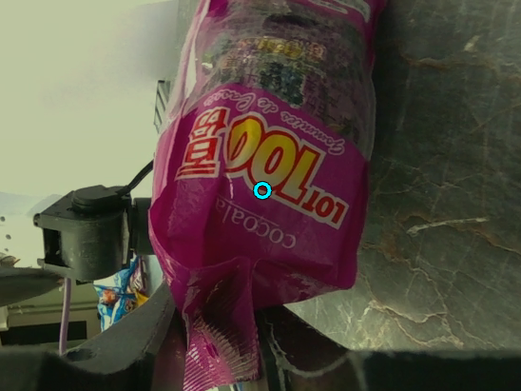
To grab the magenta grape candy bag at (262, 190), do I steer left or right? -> Right
